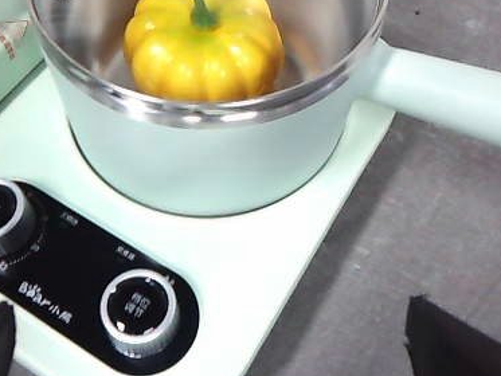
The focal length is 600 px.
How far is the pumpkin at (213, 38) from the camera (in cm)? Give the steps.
Actual size ≈ 8.0 cm
Endpoints: (122, 38), (282, 38)
Size in the image = 282 - 122 = 160 px
Depth = focal length × actual size / size in the image = 600 × 8.0 / 160 = 30.0 cm
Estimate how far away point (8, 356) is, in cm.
12.1
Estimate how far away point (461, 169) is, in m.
0.380
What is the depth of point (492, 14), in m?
0.446
